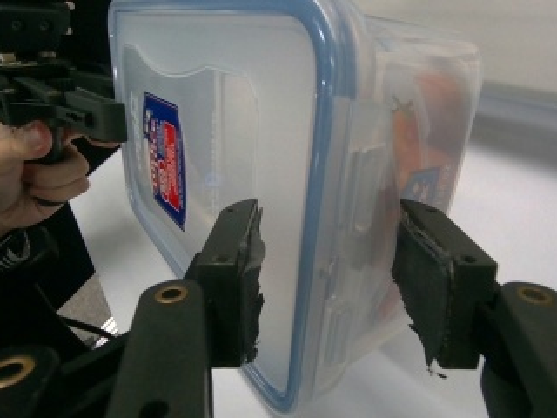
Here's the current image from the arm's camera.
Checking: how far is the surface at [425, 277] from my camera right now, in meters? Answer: 0.08 m
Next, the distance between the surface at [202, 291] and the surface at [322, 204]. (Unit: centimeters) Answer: 3 cm
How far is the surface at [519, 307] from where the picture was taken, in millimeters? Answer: 64 mm
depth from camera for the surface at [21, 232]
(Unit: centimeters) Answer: 35 cm
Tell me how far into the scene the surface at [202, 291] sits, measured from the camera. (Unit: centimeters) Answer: 7 cm
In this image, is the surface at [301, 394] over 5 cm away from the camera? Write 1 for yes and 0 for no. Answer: 1
